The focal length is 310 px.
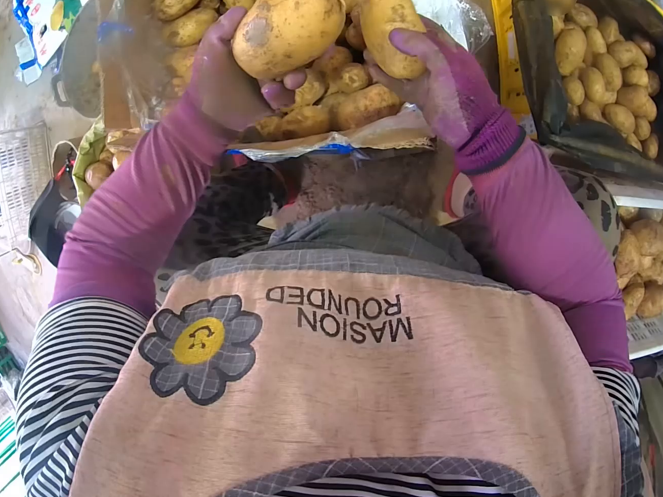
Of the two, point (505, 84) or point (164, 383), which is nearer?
point (164, 383)

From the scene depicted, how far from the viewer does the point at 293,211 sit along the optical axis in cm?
75.7

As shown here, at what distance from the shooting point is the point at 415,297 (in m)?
0.180

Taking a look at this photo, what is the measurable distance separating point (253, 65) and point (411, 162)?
518 millimetres

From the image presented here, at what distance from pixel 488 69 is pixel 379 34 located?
1.608 ft

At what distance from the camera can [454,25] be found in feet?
0.872

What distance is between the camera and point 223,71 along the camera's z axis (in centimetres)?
23.1

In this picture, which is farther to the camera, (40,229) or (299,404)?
(40,229)

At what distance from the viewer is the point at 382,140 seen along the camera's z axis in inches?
11.75

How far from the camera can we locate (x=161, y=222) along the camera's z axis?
266 mm

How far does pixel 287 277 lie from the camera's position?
189mm

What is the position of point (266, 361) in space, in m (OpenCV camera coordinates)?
(-0.030, 0.054, 0.140)

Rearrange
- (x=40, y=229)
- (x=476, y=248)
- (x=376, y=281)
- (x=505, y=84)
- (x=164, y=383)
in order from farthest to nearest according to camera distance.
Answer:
(x=40, y=229)
(x=505, y=84)
(x=476, y=248)
(x=376, y=281)
(x=164, y=383)

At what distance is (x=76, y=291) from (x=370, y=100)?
0.413 meters

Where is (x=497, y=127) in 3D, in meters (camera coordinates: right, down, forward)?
(0.136, -0.093, 0.211)

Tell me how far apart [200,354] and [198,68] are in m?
0.232

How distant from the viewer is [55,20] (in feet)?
1.708

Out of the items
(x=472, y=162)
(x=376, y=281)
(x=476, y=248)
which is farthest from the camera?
(x=476, y=248)

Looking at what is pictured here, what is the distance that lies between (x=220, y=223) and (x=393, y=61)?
32.5 cm

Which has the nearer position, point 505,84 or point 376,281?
point 376,281

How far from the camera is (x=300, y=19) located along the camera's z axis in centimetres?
17.7

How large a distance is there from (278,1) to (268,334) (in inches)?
8.87

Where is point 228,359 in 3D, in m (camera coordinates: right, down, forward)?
(-0.049, 0.056, 0.142)
